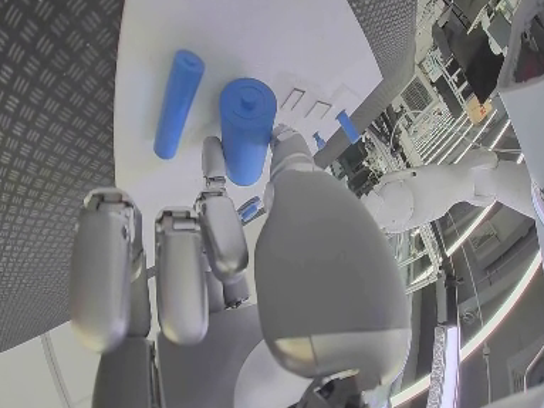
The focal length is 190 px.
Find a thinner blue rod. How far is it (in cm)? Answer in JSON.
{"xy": [179, 104], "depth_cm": 8.0}
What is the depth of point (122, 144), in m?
0.091
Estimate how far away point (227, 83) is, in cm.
10.8
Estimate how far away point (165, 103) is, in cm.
8.0
